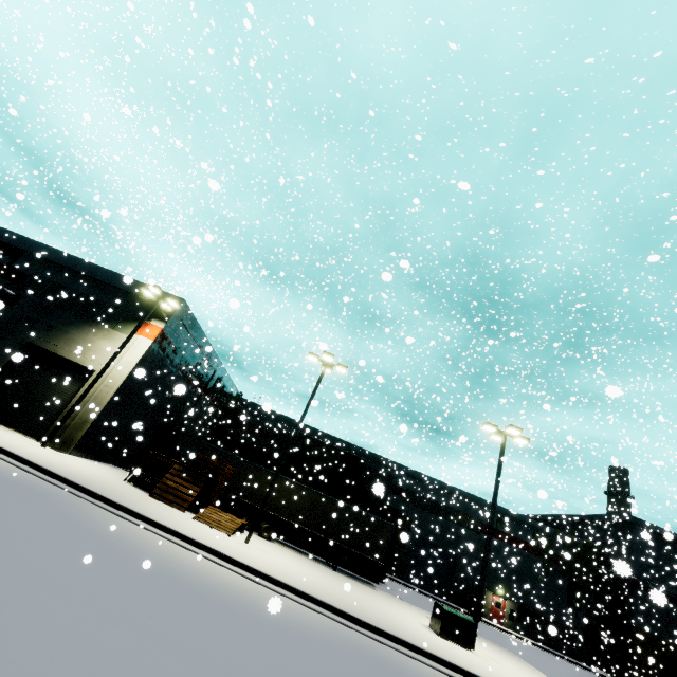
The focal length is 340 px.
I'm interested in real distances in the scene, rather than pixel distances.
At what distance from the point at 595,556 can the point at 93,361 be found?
5159 centimetres

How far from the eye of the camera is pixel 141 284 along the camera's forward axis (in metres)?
23.3

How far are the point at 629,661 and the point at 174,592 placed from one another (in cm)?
4993

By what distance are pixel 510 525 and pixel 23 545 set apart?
4435 centimetres

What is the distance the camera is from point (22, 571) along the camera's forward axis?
5.41m

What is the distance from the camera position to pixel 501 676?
11.9 metres

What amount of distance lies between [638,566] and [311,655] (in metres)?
48.7

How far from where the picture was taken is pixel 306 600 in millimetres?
11062

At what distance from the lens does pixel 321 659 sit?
7207 millimetres

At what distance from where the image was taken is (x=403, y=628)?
12391 mm

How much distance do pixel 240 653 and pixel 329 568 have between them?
15.9 meters

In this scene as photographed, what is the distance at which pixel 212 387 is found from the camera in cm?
3331

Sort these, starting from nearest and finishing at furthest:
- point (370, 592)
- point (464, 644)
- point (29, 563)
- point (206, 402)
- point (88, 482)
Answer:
point (29, 563) < point (88, 482) < point (464, 644) < point (370, 592) < point (206, 402)

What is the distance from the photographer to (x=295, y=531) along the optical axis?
20594 millimetres

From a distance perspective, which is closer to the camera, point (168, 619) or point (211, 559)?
point (168, 619)

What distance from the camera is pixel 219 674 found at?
5.04 metres

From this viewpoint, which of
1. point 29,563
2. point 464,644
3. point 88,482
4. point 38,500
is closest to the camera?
point 29,563

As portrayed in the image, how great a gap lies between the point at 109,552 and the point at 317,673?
531 cm

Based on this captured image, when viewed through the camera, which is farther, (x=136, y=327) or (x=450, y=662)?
(x=136, y=327)

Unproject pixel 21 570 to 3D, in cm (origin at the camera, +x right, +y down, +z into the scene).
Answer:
(-507, 372, 542)

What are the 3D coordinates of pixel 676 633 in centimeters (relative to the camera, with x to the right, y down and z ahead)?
(1516, 1321, 1518)

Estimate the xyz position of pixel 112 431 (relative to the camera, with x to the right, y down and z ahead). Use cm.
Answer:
(-1424, 584, 2134)

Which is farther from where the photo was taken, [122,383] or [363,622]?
[122,383]
